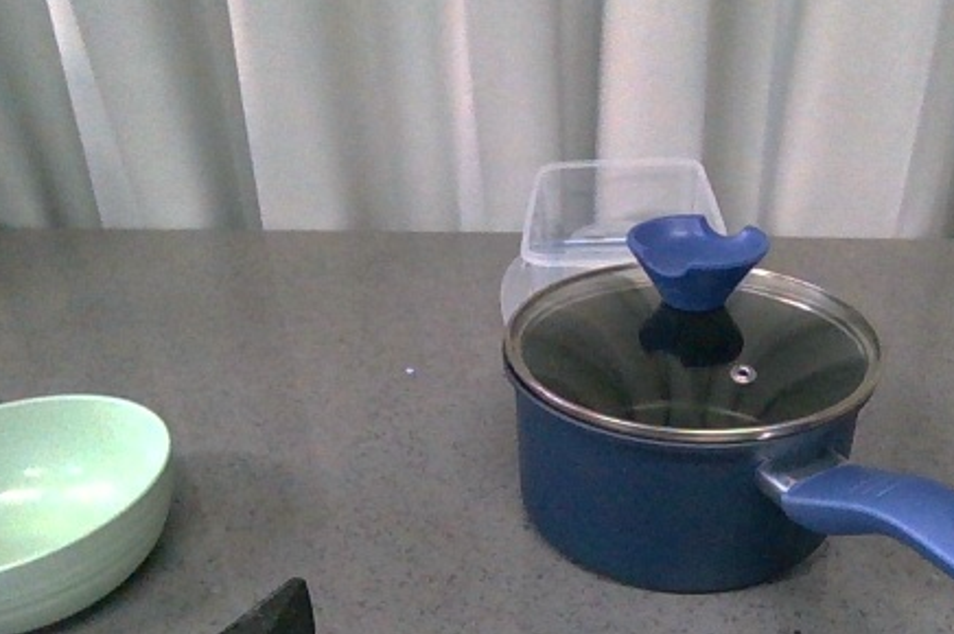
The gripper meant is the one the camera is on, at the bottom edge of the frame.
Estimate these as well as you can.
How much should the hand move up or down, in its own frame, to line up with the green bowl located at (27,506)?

17.4 centimeters down.

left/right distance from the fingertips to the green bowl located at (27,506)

27.2 centimeters left.

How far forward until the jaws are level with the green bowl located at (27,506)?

25.3 centimeters.

